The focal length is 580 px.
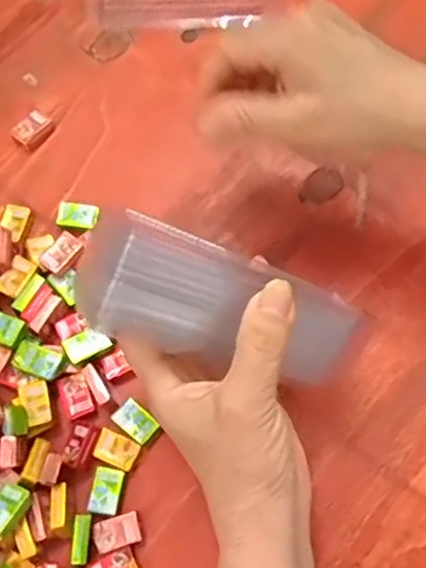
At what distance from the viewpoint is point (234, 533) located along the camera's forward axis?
24.6 cm

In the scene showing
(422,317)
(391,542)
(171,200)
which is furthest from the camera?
(171,200)

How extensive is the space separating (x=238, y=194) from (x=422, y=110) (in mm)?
146

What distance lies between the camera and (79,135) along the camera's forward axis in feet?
1.40

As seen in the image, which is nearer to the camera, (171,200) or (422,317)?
(422,317)

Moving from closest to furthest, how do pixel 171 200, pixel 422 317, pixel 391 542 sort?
pixel 391 542 < pixel 422 317 < pixel 171 200

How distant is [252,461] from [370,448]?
0.12 meters

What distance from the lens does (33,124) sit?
424mm

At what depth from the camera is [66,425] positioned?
13.37 inches

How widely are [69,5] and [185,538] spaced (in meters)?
0.39

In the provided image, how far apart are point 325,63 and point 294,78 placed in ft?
0.06

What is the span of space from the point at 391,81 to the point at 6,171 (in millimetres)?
263

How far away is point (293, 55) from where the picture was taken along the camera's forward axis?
292 mm

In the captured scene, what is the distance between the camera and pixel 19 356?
35.0 centimetres

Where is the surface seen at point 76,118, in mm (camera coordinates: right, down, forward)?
(-93, -113, 431)

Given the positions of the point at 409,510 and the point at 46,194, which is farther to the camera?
the point at 46,194

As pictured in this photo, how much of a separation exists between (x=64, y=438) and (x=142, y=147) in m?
0.20

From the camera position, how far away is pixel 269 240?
38.6 centimetres

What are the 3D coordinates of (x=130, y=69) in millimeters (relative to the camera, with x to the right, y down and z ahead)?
(-57, -151, 445)

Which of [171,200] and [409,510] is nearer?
[409,510]

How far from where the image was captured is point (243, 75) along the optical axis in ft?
1.03

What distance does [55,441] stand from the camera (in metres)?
0.34

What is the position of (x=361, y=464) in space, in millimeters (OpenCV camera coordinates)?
(86, 106, 323)
